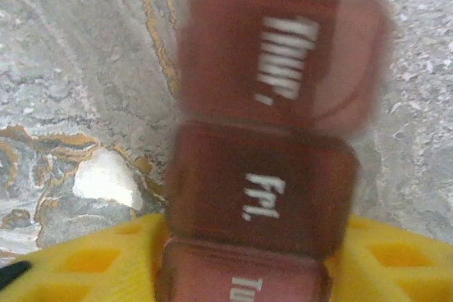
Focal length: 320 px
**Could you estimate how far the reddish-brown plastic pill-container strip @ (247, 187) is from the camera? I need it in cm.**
6.7 centimetres.

